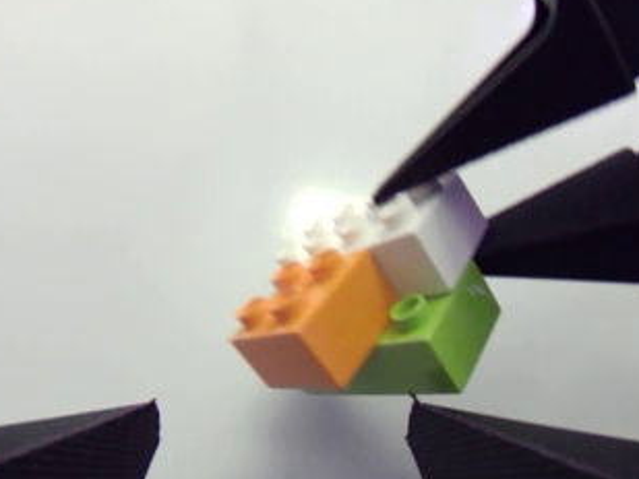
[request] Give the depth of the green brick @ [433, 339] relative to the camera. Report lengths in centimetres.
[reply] 10.1 cm.
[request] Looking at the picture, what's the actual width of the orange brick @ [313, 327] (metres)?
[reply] 0.041 m.
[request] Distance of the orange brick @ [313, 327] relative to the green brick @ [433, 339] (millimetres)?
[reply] 27 mm.
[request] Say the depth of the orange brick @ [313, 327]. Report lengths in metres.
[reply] 0.103 m.
